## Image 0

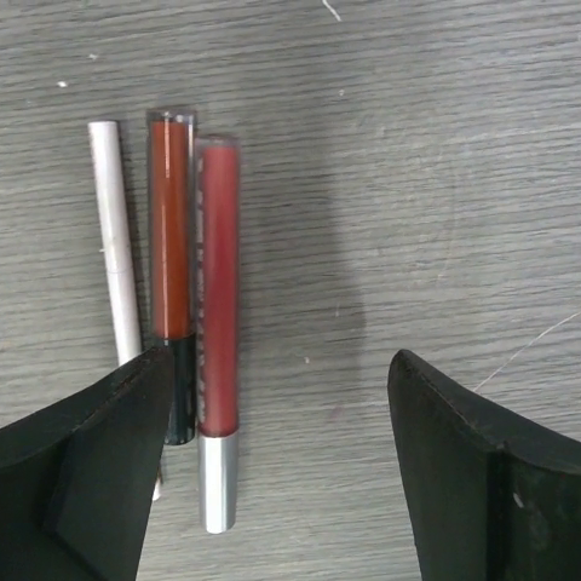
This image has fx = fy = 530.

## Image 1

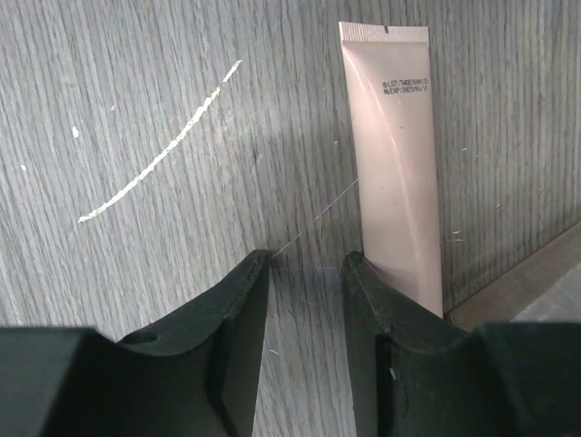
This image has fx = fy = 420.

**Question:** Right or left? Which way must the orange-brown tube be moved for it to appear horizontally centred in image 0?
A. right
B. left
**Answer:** A

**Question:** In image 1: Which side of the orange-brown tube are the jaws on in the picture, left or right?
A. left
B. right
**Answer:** A

